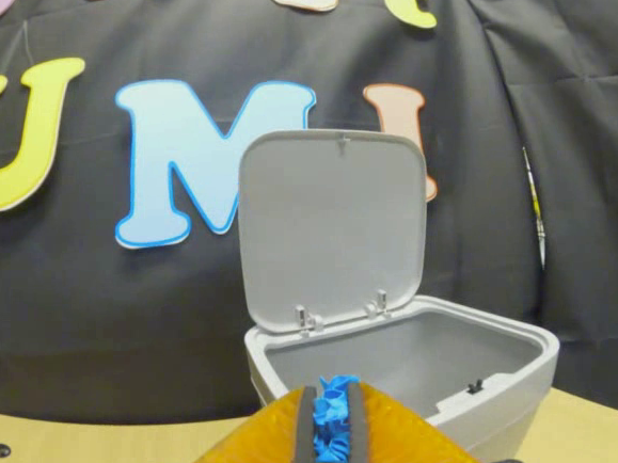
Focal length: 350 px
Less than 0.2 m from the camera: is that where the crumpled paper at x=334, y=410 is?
yes
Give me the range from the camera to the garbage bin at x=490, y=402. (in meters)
Roughly 0.169 m.
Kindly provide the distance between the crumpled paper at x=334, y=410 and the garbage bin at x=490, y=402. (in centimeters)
About 12.7 cm apart.
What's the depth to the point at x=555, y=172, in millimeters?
That's 641 mm.
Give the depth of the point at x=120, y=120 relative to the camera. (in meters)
Maybe 0.490 m.
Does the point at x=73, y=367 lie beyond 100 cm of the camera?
no
